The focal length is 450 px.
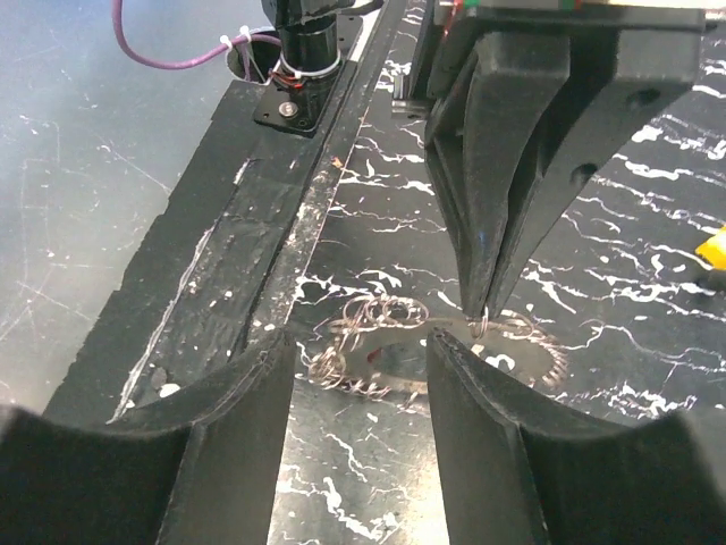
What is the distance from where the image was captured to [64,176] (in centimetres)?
43.4

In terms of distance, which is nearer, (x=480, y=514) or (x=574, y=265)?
(x=480, y=514)

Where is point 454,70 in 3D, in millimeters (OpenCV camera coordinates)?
(27, -60, 130)

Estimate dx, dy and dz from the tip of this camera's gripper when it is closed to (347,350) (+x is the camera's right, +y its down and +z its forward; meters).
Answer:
(-0.011, 0.040, 0.212)

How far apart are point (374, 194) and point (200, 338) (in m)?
0.206

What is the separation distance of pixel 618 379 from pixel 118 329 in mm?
409

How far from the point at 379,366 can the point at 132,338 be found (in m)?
0.203

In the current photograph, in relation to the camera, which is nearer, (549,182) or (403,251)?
(549,182)

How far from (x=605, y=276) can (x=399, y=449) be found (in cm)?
23.8

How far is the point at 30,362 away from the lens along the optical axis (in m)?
0.351

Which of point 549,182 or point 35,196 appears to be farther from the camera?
point 35,196

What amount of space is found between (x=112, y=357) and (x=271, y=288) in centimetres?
13.7

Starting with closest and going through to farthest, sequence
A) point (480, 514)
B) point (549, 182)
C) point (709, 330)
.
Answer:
point (480, 514) < point (549, 182) < point (709, 330)

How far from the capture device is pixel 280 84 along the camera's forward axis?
1.605 feet

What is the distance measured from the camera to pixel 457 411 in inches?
3.87

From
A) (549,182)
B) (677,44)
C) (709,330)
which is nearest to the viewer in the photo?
(677,44)

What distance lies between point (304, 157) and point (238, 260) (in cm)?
13.2

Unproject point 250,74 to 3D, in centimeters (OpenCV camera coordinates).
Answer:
(-13.0, -23.1, 50.5)

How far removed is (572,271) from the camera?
397 mm

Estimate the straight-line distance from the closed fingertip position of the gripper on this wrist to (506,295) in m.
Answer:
0.073

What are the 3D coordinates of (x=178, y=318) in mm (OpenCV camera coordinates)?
(-155, 35, 373)

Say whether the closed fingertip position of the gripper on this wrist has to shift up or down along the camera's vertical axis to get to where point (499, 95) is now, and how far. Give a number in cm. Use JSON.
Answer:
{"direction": "up", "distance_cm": 6.7}

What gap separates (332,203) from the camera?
0.425 metres

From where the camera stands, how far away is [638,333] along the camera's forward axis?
1.221 ft

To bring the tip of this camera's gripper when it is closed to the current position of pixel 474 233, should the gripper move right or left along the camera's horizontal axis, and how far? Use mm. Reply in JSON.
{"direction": "right", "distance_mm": 43}

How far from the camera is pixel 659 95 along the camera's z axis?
0.112m

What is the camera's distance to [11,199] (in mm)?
421
